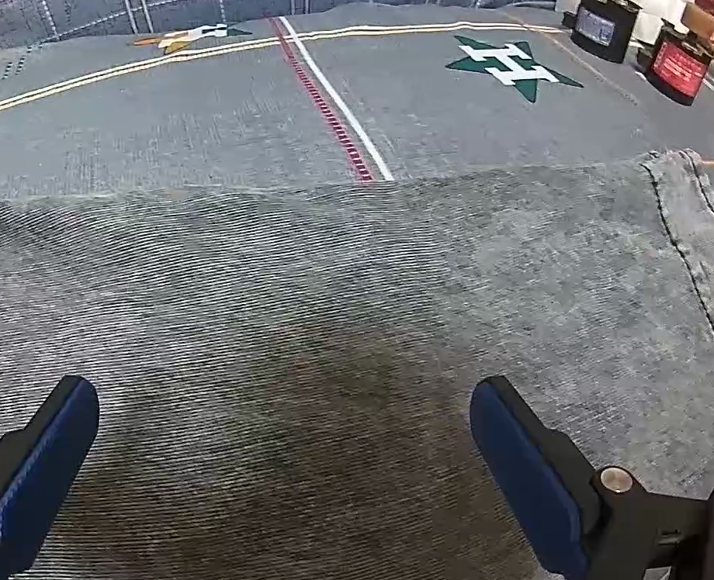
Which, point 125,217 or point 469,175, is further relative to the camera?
point 469,175

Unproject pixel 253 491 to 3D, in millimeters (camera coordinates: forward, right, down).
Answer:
(130, -29, 61)

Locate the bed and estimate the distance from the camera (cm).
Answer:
(160, 104), 24.3 cm

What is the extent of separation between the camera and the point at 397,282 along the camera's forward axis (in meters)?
0.179

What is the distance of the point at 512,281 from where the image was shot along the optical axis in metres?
0.189

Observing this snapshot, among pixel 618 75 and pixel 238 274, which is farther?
pixel 618 75

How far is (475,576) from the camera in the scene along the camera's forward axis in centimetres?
12.4

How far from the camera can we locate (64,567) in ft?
0.339

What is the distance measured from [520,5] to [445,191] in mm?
441

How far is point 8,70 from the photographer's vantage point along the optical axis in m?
0.273

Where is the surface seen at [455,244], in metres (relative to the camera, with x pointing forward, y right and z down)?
(0.193, 0.041, -0.018)

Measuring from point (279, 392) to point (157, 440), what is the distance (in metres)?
0.042

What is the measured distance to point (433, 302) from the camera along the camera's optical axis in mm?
179

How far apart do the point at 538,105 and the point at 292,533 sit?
27.6cm

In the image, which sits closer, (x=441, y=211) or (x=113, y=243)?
(x=113, y=243)

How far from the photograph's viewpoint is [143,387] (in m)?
0.141

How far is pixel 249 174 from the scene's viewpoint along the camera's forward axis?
207 millimetres

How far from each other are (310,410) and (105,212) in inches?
4.10
